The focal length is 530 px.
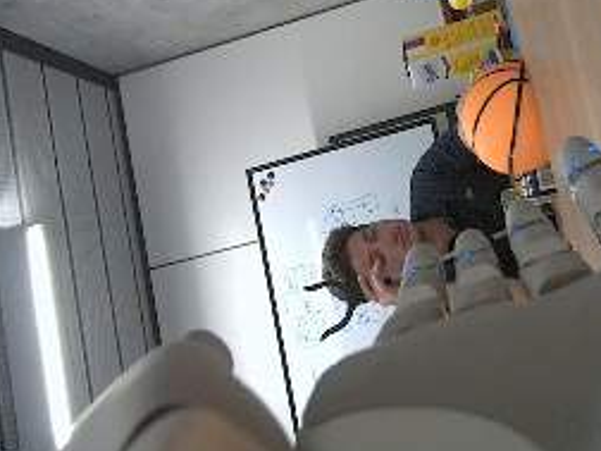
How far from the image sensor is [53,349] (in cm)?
183.5

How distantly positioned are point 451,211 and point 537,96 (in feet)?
3.057

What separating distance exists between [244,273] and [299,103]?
0.744m

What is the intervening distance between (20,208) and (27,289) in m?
0.308

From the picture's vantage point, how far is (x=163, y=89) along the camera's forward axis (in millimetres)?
2573

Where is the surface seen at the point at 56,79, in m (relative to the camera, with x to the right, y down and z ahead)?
(-0.982, -0.556, 2.249)

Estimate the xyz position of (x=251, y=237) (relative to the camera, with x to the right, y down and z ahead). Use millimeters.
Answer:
(-207, 40, 2450)

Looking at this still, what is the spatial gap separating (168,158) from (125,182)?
213 mm

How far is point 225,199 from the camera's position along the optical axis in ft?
8.161

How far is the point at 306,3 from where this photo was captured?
226.5cm

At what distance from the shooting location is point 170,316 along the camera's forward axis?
2558mm

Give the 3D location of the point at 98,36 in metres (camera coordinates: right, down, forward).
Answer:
(-0.809, -0.716, 2.214)

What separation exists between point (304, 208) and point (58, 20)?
44.14 inches

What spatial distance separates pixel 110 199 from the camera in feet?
8.009

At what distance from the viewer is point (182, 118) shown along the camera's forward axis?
100.33 inches

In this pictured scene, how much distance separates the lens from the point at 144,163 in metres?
2.603

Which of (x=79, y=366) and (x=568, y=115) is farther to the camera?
(x=79, y=366)

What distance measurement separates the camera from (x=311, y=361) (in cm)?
209.6

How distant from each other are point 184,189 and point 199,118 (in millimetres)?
315
